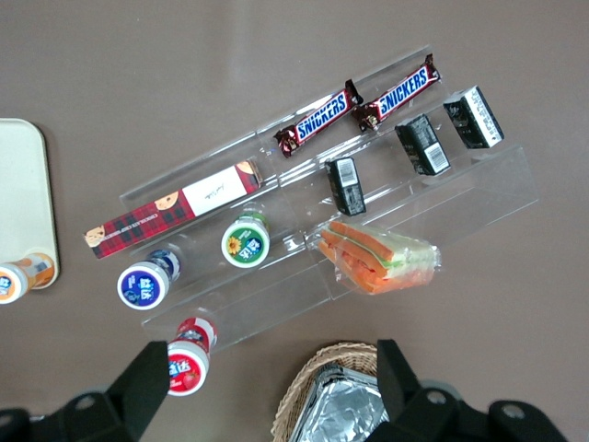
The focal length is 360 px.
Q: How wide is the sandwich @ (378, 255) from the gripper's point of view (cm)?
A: 6.6 centimetres wide.
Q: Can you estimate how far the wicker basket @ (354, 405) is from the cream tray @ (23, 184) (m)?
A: ~0.635 metres
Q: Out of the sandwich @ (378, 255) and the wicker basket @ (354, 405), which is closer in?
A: The sandwich is closest.
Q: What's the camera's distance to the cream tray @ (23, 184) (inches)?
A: It's 21.7 inches away.
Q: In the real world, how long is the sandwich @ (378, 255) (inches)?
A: Somewhere around 5.6 inches.
